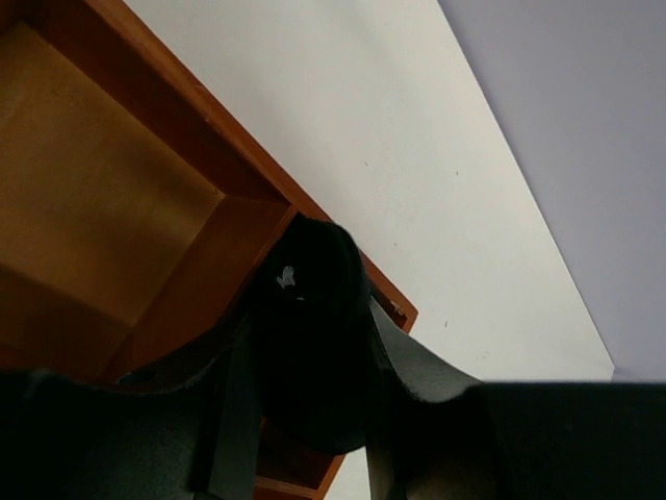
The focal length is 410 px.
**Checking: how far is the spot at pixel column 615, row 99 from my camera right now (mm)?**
The distance between the lens and the spot at pixel column 615, row 99 is 236 mm.

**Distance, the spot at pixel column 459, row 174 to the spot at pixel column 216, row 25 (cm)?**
The direct distance between the spot at pixel column 459, row 174 and the spot at pixel column 216, row 25 works out to 18.3 cm.

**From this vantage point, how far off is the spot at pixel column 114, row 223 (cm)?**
Seen from the camera, the spot at pixel column 114, row 223 lies at a depth of 13.7 cm.

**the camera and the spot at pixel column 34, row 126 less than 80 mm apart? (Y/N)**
N

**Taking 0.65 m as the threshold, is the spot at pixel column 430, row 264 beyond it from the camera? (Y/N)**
N

